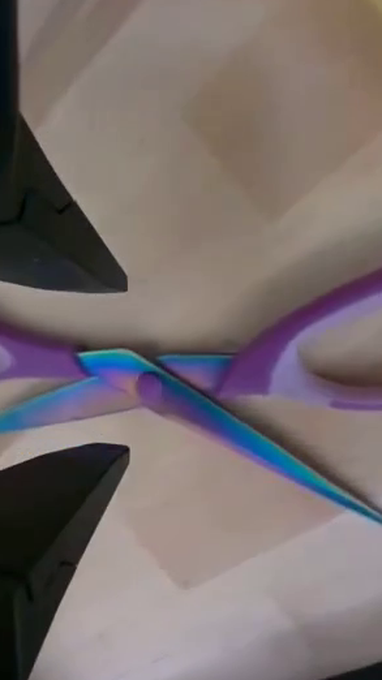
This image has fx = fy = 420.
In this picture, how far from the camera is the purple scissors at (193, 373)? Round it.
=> 14 cm
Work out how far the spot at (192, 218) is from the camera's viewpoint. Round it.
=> 13 cm
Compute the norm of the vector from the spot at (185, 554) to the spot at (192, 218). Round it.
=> 12 cm
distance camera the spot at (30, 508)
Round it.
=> 7 cm
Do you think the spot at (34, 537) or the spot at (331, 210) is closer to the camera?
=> the spot at (34, 537)
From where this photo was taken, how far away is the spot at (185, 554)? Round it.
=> 16 cm
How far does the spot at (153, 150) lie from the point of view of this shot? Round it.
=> 13 cm
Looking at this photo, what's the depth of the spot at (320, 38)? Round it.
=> 11 cm
